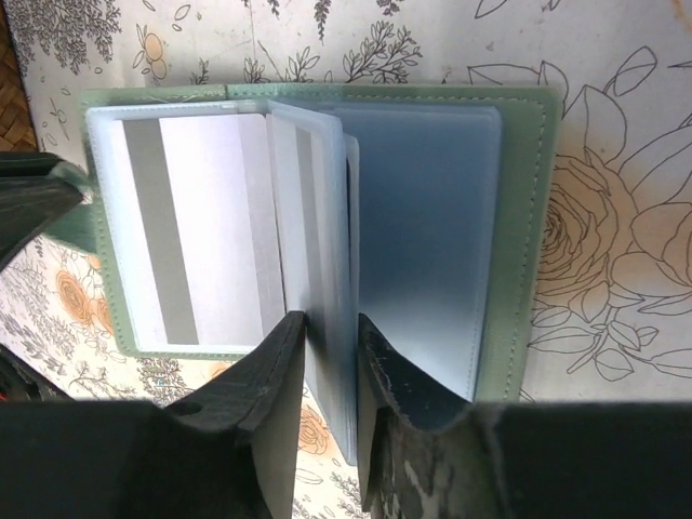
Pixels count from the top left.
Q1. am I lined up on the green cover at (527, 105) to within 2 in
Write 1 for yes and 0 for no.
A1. 0

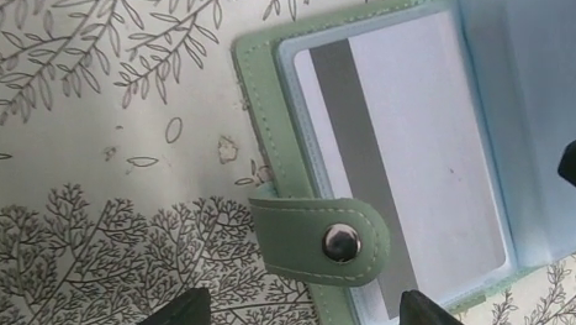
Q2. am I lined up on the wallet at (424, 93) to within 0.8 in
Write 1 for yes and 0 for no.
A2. 0

